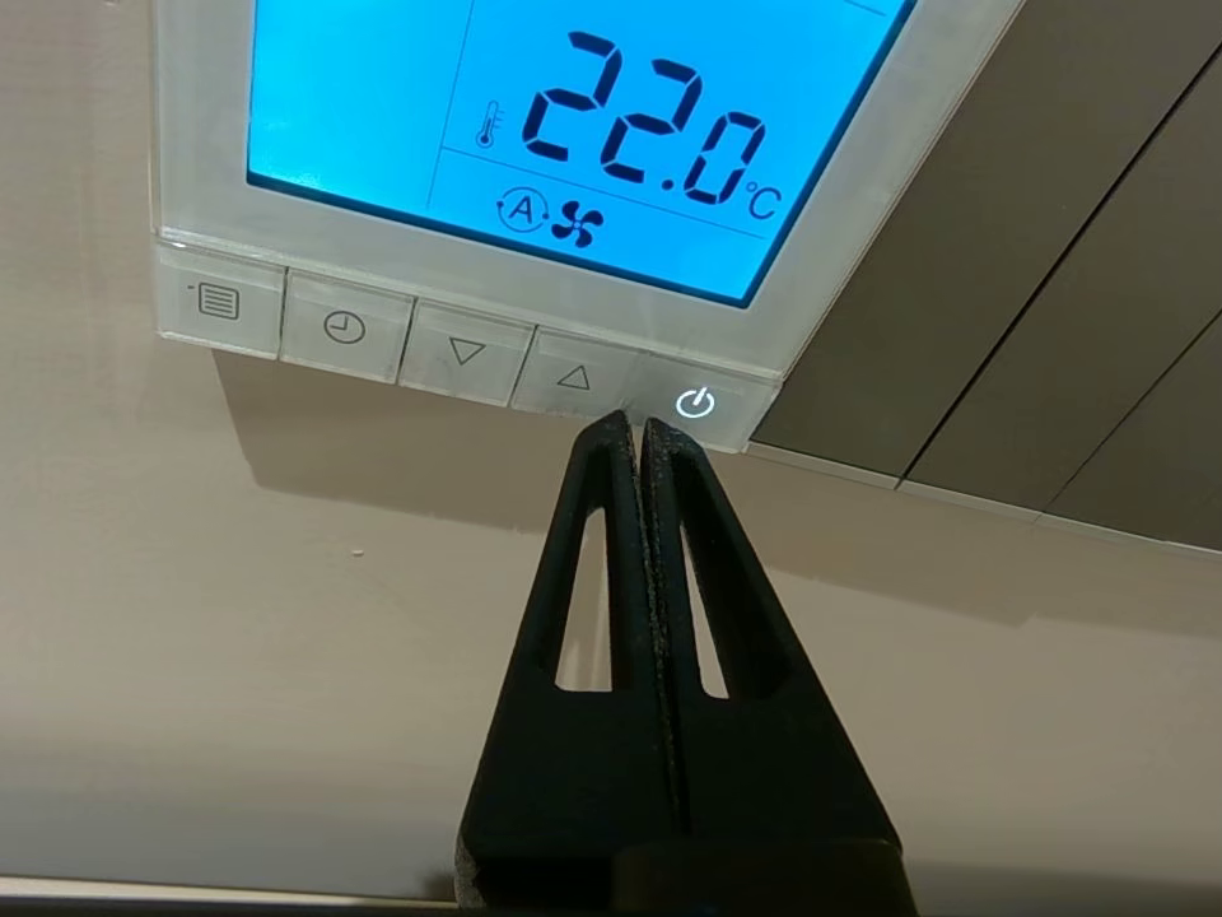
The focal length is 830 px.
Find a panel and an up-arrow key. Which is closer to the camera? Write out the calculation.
Panel: at (199, 153), depth ≈ 9.4 cm
Up-arrow key: at (573, 378), depth ≈ 11.8 cm
Depths: 9.4 < 11.8
Answer: panel
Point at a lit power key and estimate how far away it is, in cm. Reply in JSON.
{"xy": [694, 403], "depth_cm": 12.2}
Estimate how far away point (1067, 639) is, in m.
0.20
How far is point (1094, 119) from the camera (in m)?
0.10
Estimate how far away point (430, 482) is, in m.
0.15
